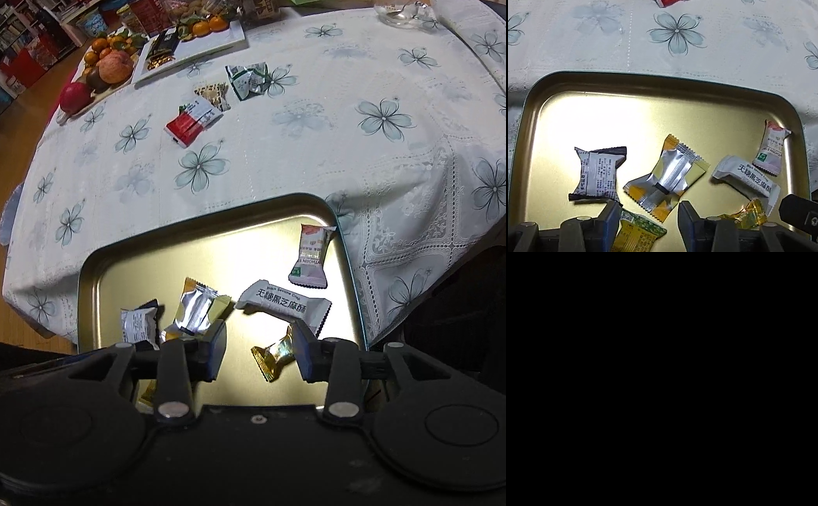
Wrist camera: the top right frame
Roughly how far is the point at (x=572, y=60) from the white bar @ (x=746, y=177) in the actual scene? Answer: 0.247 metres.
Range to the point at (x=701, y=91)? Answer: 0.290 metres.
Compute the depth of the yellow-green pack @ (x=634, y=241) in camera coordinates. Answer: 0.211 metres.
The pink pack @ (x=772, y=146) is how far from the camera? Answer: 0.281 metres.
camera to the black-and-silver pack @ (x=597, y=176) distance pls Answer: 0.230 metres.
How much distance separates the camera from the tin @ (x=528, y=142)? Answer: 0.245 metres.
